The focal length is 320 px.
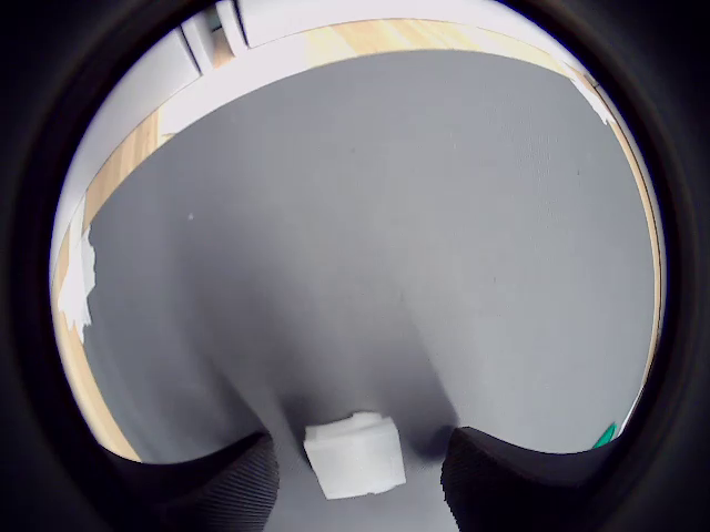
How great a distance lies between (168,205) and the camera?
0.249ft

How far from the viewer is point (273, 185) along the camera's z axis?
7.9cm

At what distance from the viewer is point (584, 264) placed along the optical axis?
0.284 ft

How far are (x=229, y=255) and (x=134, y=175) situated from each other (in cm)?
5.8

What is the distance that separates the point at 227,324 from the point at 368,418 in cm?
4.5

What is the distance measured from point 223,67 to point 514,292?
0.134 metres

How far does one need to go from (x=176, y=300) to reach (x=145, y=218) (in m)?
0.031

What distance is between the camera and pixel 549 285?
8.4 centimetres

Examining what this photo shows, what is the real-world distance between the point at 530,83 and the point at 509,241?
0.304 feet

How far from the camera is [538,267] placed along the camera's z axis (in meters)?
0.084

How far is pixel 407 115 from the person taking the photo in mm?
82

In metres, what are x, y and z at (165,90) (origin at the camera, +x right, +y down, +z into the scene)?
(-0.077, -0.075, 0.067)

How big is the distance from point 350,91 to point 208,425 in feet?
0.377

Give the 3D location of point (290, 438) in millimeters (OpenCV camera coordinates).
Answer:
(-20, 48, 77)

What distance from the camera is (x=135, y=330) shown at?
73mm

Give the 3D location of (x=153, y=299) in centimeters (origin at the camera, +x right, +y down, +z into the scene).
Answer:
(-6.3, 0.8, 7.5)

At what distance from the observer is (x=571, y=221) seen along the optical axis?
3.40 inches

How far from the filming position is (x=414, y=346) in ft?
0.263
